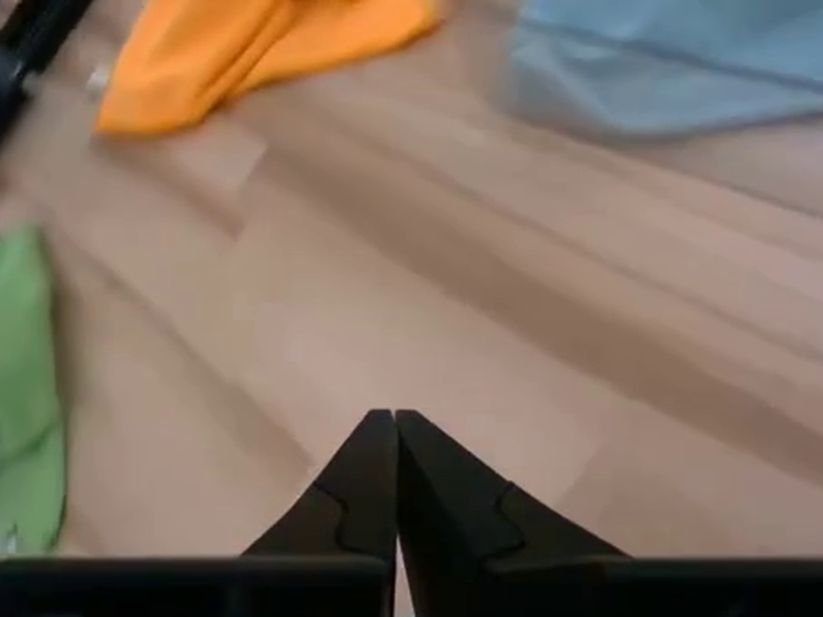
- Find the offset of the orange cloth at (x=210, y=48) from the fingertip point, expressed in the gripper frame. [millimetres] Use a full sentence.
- The fingertips will meet the orange cloth at (x=210, y=48) after a gripper-frame move of 105 millimetres to the left, 97 millimetres up and 360 millimetres forward.
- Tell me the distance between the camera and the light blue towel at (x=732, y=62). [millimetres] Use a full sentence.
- From where the picture was taken, the light blue towel at (x=732, y=62) is about 257 millimetres away.
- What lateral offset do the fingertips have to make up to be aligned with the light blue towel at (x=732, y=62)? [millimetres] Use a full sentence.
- The left-right offset of the light blue towel at (x=732, y=62) with respect to the end effector is 160 millimetres to the right.
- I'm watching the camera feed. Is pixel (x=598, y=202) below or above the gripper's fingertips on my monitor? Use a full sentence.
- Pixel (x=598, y=202) appears above the gripper's fingertips in the photo.
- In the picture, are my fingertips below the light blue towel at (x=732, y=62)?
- Yes.
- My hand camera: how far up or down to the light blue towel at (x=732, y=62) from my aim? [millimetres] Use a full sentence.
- To bring the jaws onto the light blue towel at (x=732, y=62) vertically in the wrist view, the gripper should travel 76 millimetres up.
